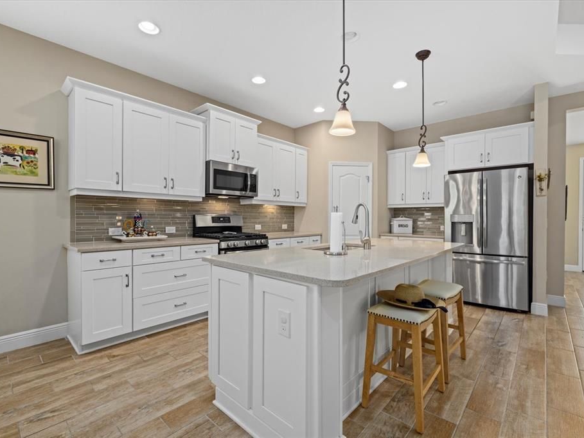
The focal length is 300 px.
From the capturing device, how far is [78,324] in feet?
8.38

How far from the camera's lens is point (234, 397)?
1.72 meters

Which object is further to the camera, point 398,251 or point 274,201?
point 274,201

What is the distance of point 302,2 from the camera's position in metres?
2.26

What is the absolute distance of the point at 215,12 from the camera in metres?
2.37

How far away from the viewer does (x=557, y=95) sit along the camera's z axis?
381 centimetres

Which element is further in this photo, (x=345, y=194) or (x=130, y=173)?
(x=345, y=194)

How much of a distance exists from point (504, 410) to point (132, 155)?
11.9 feet

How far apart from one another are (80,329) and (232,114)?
283cm

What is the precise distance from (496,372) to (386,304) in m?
1.18

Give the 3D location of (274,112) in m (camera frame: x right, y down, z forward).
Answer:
(-0.28, -1.66, 4.63)

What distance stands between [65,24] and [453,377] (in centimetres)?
419

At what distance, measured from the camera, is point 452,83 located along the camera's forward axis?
3581 millimetres

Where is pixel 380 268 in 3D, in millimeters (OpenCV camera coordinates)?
(453, 251, 1522)

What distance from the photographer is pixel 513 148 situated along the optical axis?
153 inches

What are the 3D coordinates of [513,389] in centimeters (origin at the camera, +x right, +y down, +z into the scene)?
(150, 115, 202)

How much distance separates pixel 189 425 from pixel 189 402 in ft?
0.71

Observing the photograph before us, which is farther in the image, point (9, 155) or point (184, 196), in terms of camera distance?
point (184, 196)

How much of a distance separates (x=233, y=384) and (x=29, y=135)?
9.20 ft

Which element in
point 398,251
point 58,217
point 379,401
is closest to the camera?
point 379,401

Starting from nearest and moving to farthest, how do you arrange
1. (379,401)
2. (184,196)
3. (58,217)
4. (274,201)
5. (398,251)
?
(379,401), (398,251), (58,217), (184,196), (274,201)

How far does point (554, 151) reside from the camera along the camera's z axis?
3840 mm

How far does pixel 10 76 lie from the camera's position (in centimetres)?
258
